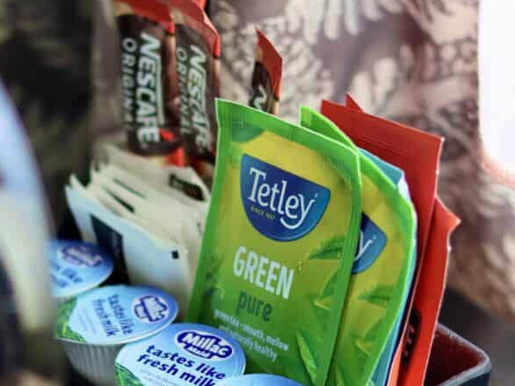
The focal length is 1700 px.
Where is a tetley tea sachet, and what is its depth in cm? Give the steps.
Pixel: (278, 243)
Endpoints: (270, 114), (284, 375)
Size in pixels = √((284 − 270)² + (375 − 114)²) = 261 px
Physical size ≈ 8.2 cm
Distance from the camera = focal length × physical size / size in pixels = 1700 × 8.2 / 261 = 53.4 cm
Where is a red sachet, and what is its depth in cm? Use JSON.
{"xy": [422, 304], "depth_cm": 50.3}
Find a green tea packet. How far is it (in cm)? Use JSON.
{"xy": [365, 288], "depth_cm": 50.5}
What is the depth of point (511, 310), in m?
0.629
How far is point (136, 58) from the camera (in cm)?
61.2
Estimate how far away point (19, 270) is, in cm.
37.5
